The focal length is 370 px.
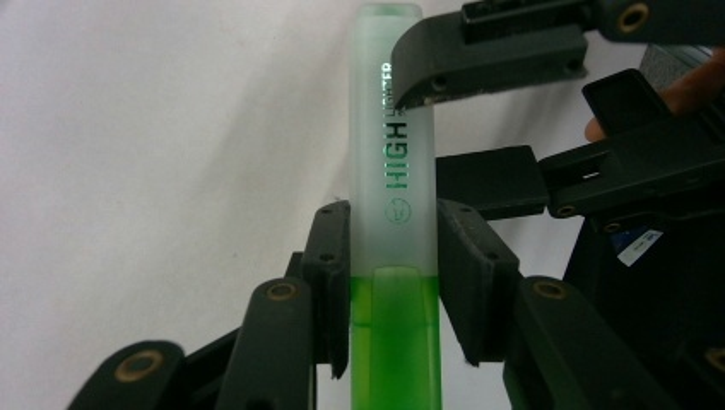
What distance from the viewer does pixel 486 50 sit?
70 mm

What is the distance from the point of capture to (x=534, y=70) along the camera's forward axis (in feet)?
0.262

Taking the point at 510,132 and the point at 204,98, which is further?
the point at 510,132

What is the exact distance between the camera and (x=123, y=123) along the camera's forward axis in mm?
149

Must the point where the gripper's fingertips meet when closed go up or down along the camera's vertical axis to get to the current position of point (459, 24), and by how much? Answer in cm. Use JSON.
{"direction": "up", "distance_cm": 4.2}

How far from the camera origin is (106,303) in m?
0.141

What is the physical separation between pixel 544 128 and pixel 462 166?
0.098m

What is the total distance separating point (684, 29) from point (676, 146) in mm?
51

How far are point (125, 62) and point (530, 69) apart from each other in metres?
0.155

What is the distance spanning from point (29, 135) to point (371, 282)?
5.86 inches

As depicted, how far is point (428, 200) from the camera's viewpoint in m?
0.087

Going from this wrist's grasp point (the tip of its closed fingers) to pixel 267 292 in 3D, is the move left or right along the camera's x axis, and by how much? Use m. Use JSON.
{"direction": "left", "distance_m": 0.027}

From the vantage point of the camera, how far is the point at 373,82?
0.293 ft

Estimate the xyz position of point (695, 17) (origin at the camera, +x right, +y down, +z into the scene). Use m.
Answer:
(0.066, -0.037, 0.073)

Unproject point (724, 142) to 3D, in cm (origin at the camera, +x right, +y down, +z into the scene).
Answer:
(10.4, -1.8, 10.6)

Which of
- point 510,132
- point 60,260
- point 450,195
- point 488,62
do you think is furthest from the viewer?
point 510,132

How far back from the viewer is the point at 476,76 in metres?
0.068

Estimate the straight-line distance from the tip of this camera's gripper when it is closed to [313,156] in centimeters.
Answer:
6.7

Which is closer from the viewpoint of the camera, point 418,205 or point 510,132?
point 418,205

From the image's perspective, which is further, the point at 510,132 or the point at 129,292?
the point at 510,132

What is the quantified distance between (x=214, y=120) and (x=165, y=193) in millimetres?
37

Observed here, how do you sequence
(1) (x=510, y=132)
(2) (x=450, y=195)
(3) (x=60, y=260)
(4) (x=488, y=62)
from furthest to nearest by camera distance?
(1) (x=510, y=132) > (3) (x=60, y=260) > (2) (x=450, y=195) > (4) (x=488, y=62)

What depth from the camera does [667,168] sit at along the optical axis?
110mm

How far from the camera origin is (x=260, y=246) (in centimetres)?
15.6

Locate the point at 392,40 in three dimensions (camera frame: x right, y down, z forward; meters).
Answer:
(0.007, -0.040, 0.090)

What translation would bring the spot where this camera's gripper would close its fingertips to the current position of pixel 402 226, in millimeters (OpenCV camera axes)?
(0, -3, -28)

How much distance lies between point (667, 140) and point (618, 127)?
19 millimetres
